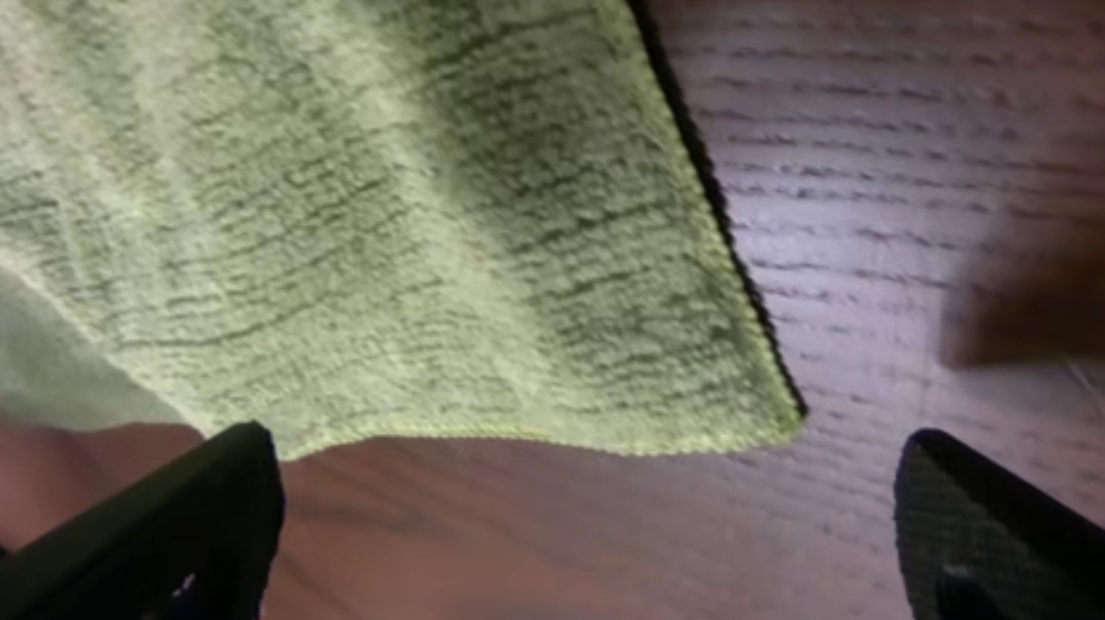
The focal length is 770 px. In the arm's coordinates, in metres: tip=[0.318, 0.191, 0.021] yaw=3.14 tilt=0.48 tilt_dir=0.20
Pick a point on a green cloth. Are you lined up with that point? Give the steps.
Green cloth: pixel (288, 186)
Going straight down, the gripper lands at: (665, 351)
Error right in the picture: about -0.070 m
Error up in the picture: about 0.013 m
Picture right, in the arm's axes = (cos(yaw), sin(yaw)) = (cos(3.14), sin(3.14)) = (-1.000, 0.002)
Picture up, in the arm's axes = (-sin(yaw), cos(yaw)) = (-0.002, -1.000)
Move = error right * picture right + error up * picture up = -0.070 * (-1.000, 0.002) + 0.013 * (-0.002, -1.000) = (0.070, -0.013) m
New position = tip + move = (0.318, 0.191) + (0.070, -0.013) = (0.388, 0.178) m
Length of the move = sqrt(0.070^2 + (-0.013)^2) = 0.071 m
Lined up (within 0.02 m)? 0.071 >= 0.02, so no
